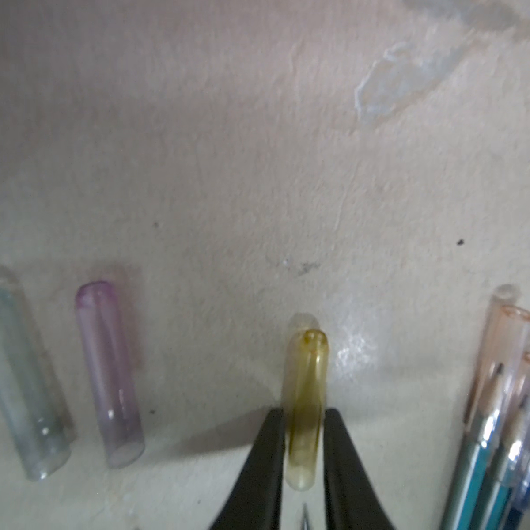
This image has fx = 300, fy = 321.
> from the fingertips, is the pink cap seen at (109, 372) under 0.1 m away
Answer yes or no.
yes
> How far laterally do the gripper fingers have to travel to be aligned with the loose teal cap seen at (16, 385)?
0.078 m to the left
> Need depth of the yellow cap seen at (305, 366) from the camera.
0.089 m
